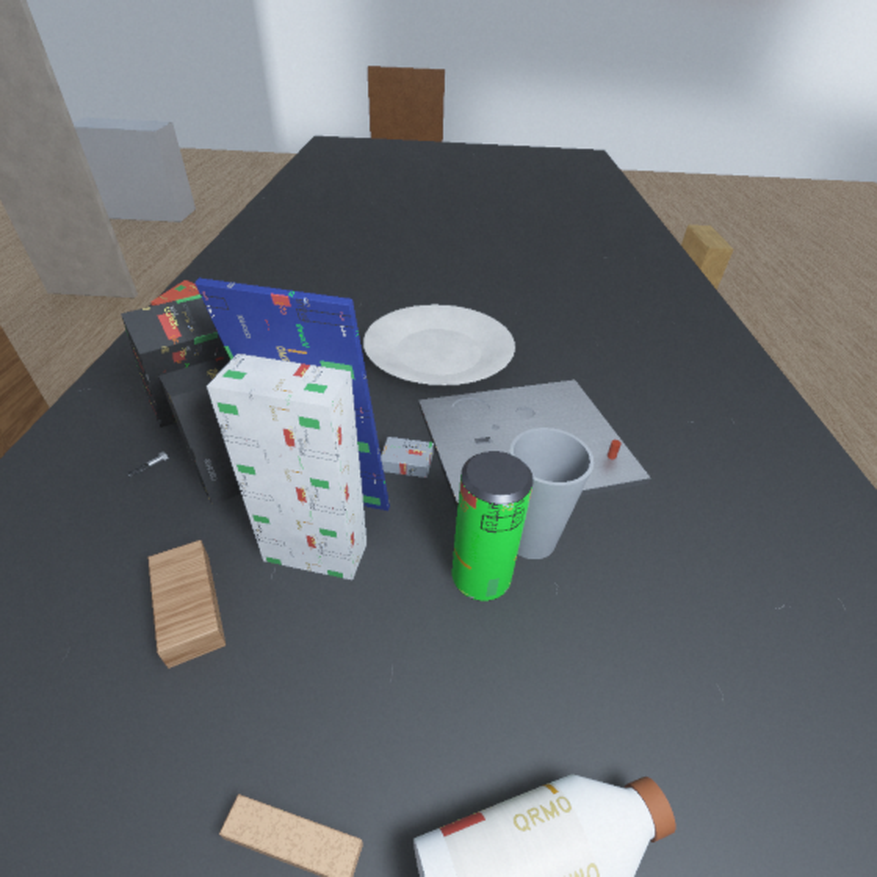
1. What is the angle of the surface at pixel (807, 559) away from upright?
90 deg
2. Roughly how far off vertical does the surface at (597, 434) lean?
90 deg
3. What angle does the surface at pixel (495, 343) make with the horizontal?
21 deg
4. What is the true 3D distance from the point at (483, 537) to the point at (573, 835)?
180 millimetres
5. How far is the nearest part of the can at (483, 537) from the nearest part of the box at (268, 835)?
184 millimetres
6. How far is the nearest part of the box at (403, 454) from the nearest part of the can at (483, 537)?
104 millimetres
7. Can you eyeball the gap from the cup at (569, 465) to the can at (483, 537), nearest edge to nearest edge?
6 millimetres
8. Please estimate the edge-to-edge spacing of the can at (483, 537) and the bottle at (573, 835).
142 millimetres
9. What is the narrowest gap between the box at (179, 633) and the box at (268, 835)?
111 millimetres
